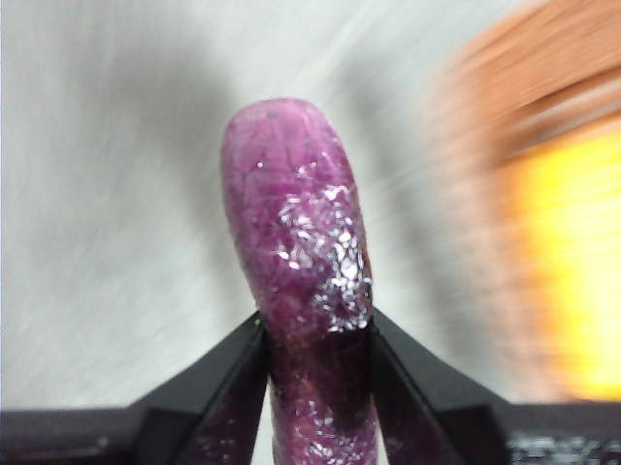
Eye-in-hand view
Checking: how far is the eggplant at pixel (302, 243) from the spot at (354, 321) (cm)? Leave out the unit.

2.5

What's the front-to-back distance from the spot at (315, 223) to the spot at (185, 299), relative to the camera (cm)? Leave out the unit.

19.6

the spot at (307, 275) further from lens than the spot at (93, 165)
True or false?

false

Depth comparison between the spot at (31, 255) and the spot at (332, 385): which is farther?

spot at (31, 255)

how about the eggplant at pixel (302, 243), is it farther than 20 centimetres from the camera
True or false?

false

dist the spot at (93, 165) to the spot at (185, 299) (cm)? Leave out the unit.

11.1

